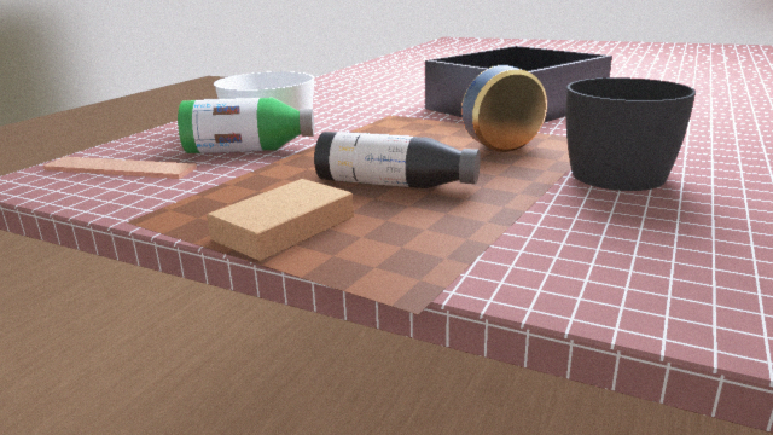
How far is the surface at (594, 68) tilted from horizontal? ~90°.
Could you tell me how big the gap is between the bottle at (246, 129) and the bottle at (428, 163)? ~7.3 cm.
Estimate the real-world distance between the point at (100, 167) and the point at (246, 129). ~15.0 cm.
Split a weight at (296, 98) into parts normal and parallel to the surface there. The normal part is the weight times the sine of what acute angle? ~9°.
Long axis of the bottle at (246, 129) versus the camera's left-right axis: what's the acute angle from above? ~2°.
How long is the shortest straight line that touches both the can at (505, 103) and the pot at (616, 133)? ~5.1 cm.
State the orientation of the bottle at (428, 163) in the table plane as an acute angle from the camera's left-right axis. ~19°.
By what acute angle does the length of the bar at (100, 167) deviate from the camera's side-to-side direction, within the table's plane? ~14°.
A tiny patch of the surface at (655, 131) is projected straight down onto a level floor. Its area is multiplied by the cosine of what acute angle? ~85°.
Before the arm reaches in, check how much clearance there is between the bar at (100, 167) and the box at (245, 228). ~14.5 cm.
